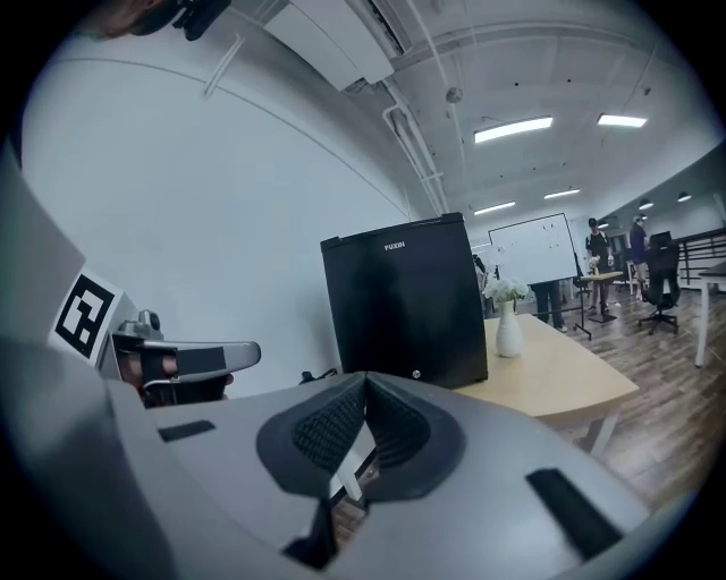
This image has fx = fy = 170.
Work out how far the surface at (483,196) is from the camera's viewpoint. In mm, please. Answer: roughly 4027 mm
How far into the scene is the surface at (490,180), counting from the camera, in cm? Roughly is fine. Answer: roughly 367 cm
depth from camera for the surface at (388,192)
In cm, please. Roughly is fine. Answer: roughly 200 cm
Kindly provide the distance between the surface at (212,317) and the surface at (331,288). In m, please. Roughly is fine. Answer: roughly 0.39 m
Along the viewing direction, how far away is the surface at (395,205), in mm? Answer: roughly 2130 mm
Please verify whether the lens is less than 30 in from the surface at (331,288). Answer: yes
